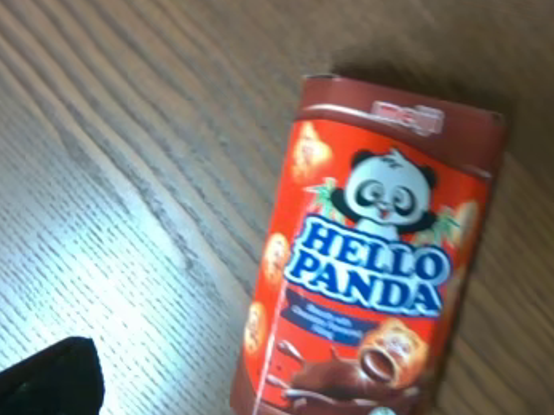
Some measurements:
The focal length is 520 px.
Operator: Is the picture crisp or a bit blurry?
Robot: A bit blurry
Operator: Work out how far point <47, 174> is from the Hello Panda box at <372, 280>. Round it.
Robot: 15 centimetres
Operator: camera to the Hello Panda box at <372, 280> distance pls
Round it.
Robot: 19 centimetres
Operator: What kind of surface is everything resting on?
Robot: It is a brown surface with a visible wood grain.
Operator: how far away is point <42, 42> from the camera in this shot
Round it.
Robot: 24 centimetres
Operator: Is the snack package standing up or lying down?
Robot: Lying down
